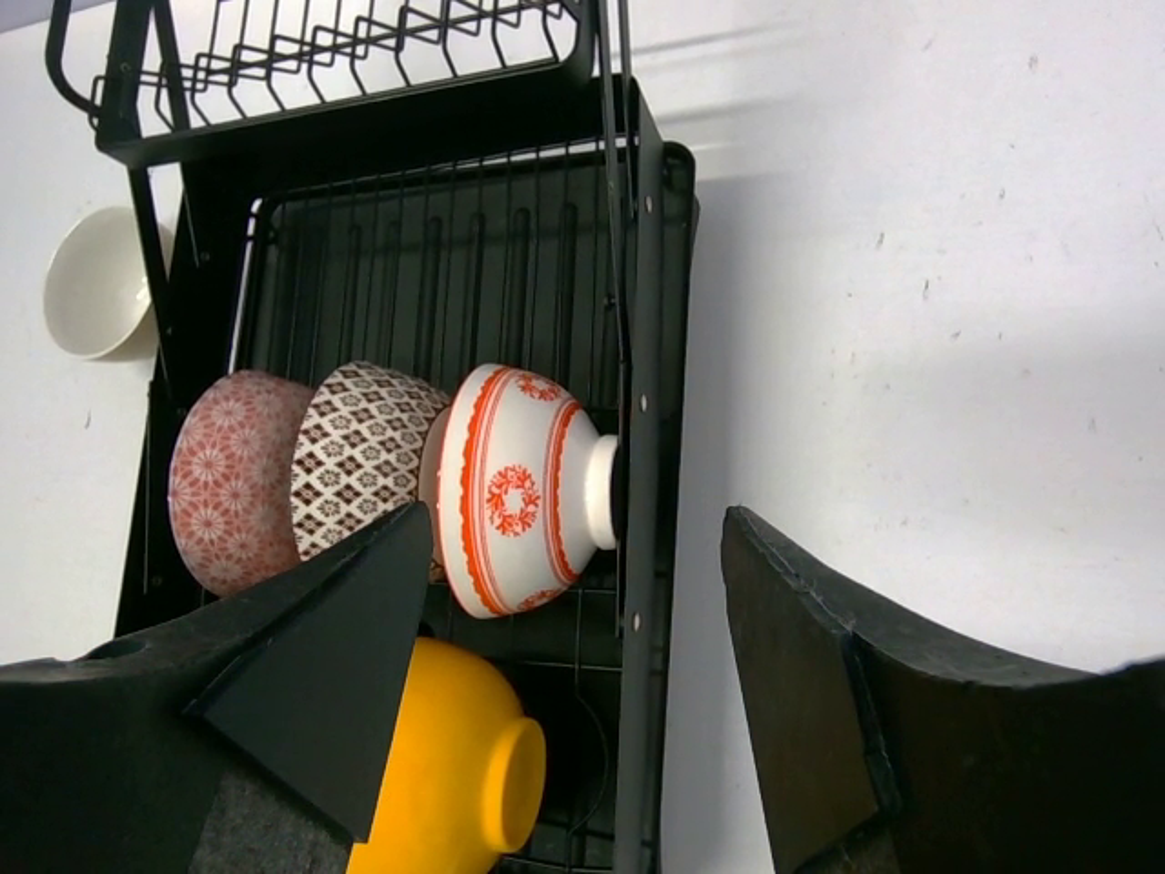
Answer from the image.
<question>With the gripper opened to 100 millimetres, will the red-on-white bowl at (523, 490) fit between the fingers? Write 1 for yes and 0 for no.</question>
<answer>1</answer>
